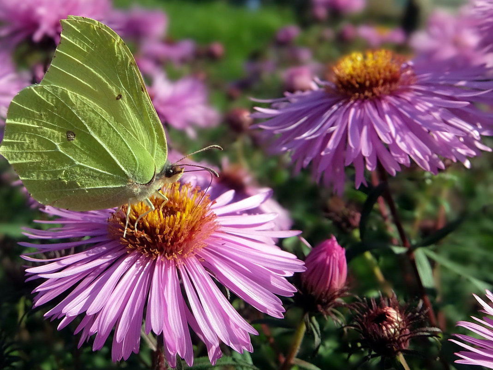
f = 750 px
What's the overall length of the flower bud @ (324, 275)?

1.1 centimetres.

What's the depth of the aster disc florets @ (167, 223) in this frame?

11.3 centimetres.

Measure the straight-line distance from the flower bud @ (324, 275) to the aster disc florets @ (167, 223).

2.4 centimetres.

What's your best estimate of how long the aster disc florets @ (167, 223) is?

1.6 centimetres.

What is the distance between the camera and the flower bud @ (324, 275)?

10.8 centimetres.

